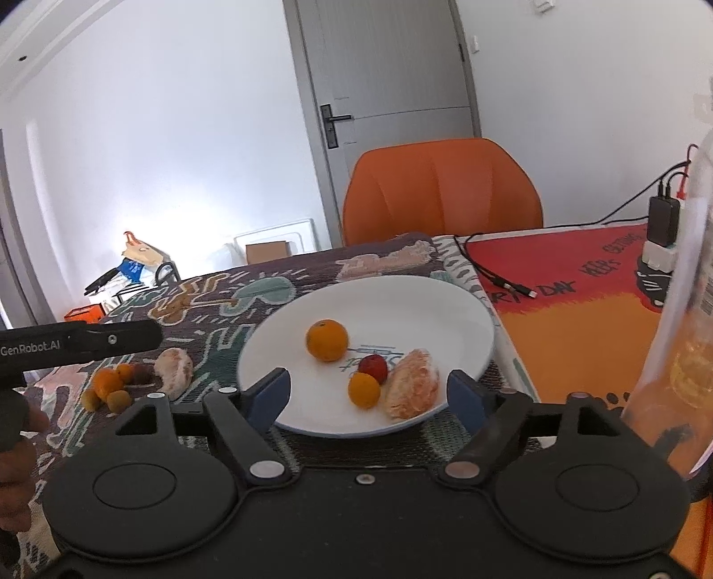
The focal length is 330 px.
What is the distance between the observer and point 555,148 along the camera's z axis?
907mm

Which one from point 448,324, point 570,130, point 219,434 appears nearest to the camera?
point 219,434

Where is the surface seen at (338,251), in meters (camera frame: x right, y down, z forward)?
(-0.046, -0.072, 0.562)

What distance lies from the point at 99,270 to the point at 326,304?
2442mm

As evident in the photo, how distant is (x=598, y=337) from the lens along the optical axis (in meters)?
0.26

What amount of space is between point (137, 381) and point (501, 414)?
0.37 meters

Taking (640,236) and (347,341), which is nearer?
(347,341)

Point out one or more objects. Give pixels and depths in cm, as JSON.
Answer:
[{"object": "small red fruit", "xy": [373, 365], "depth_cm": 24.9}, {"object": "white plate", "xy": [464, 312], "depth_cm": 27.4}, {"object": "small yellow-orange fruit", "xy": [364, 390], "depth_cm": 23.3}, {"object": "patterned cloth", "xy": [214, 348], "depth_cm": 34.5}]

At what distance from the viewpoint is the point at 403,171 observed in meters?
0.77

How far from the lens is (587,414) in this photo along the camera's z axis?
0.07 meters

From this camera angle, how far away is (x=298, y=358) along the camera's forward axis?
0.29 m

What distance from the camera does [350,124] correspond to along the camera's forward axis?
1533 millimetres

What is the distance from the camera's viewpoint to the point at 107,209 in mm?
1666

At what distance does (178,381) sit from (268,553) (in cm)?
30.4

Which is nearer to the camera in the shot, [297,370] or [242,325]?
[297,370]

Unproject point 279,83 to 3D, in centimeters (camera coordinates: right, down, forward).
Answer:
(-44.4, -108.3, 141.9)

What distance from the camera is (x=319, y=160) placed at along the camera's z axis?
1.61m

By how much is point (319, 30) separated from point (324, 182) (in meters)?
0.84
